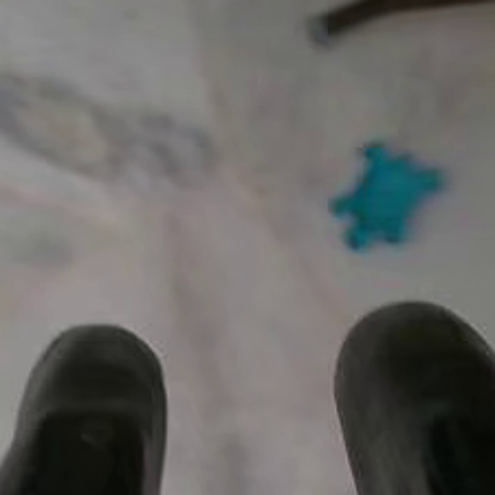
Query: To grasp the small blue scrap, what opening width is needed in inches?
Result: Approximately 2.5 in
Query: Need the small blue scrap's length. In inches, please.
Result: Approximately 4.0 in
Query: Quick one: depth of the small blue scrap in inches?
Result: Approximately 30.4 in
